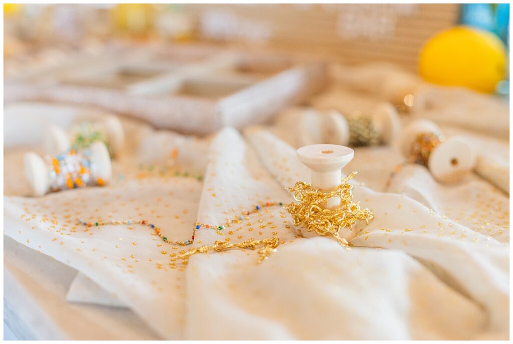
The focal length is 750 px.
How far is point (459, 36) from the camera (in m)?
0.801
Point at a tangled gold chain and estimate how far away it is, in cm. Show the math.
Location: (244, 244)
Opposite edges: (178, 257), (279, 243)
Apparent span = √((279 - 178)² + (257 - 243)²) = 102 px
Actual span ≈ 6.6 cm
Distance from the camera = focal length × actual span / apparent span = 750 × 6.6 / 102 = 48.5 cm
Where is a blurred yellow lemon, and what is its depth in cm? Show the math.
Location: (464, 59)
Opposite edges: (420, 57), (505, 61)
Apparent span = √((505 - 420)² + (61 - 57)²) = 85 px
Actual span ≈ 9.1 cm
Distance from the camera = focal length × actual span / apparent span = 750 × 9.1 / 85 = 80.3 cm
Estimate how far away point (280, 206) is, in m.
0.544
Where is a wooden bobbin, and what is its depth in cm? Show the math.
Location: (326, 173)
Opposite edges: (322, 144), (341, 237)
Apparent span = √((341 - 322)² + (237 - 144)²) = 95 px
Actual span ≈ 6.0 cm
Distance from the camera = focal length × actual span / apparent span = 750 × 6.0 / 95 = 47.4 cm
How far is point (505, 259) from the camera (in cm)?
43.9
